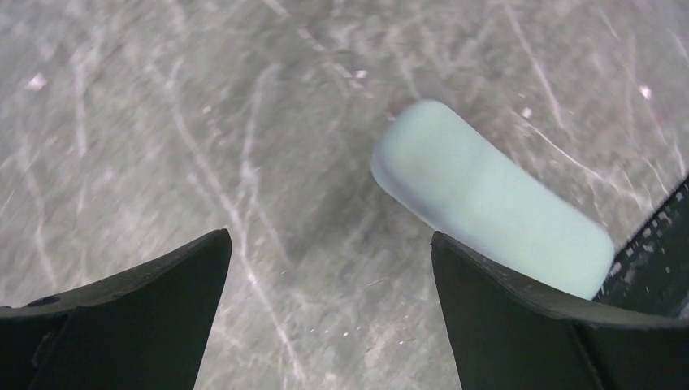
Pixel (328, 100) is how far from the camera? Roughly is fine. Reply in plain English.
Estimated at 286 millimeters.
Looking at this photo, what's the depth of pixel (666, 205)? Roughly is fine. Reply in plain English.
Maybe 291 millimeters.
From the camera, how far is pixel (69, 233)? Roughly is fine. Reply in plain English.
Roughly 270 millimeters.
Pixel (328, 100) is how far from pixel (446, 143)? Roughly is fine. Reply in plain English.
Best guess: 105 millimeters.
Is pixel (181, 168) out past 200 millimeters from the camera?
yes
Need the farther of pixel (482, 242) and pixel (559, 186) from the camera. Reply in plain English.
The more distant is pixel (559, 186).
Give the depth of pixel (446, 143) relative to the camera. Roughly is fine. Reply in plain English.
233 millimeters.
How far would I have to move to get from pixel (181, 168) to pixel (559, 186) in a straight line? Roughly is fine. Reply in plain English.
Estimated: 308 millimeters.
